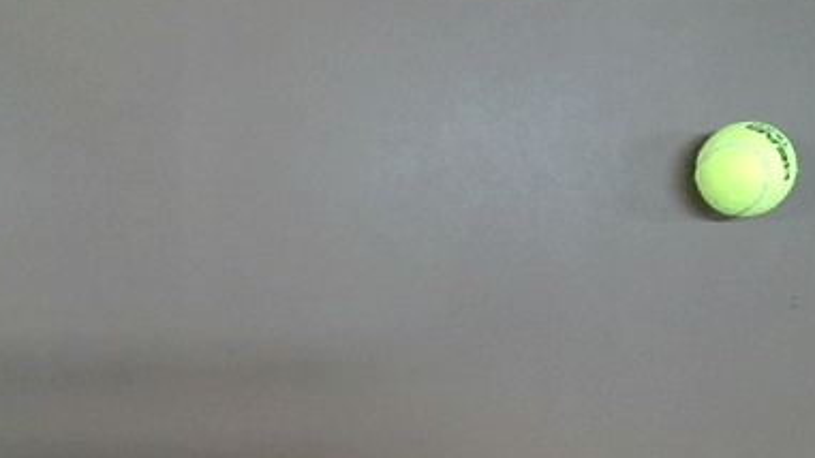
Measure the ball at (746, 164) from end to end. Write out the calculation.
Real span ≈ 6.5 cm
Endpoints: (746, 123), (746, 217)
Apparent span = 217 - 123 = 94 px
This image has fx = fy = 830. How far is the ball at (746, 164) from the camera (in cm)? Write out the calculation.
Distance = focal length · real span / apparent span = 830 · 6.5 / 94 = 57.4 cm
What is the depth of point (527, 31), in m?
0.61
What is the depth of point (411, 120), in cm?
61.9
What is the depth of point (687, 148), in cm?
62.0
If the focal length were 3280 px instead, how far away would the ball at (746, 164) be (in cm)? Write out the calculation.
Distance = focal length · real span / apparent span = 3280 · 6.5 / 94 = 226.8 cm
